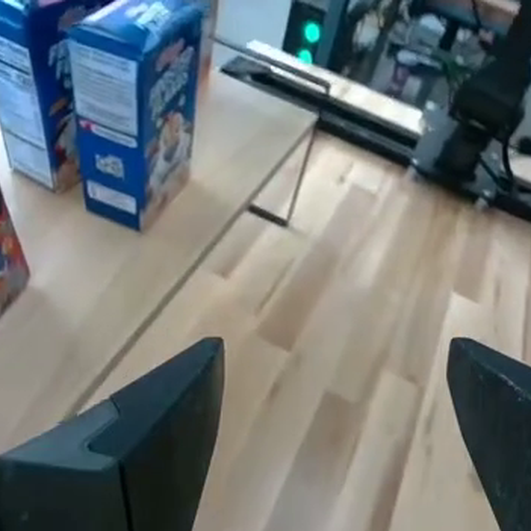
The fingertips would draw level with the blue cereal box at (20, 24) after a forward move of 17.4 centimetres.
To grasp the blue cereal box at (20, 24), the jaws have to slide left.
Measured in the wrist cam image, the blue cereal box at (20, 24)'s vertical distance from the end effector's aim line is 9.1 centimetres up.
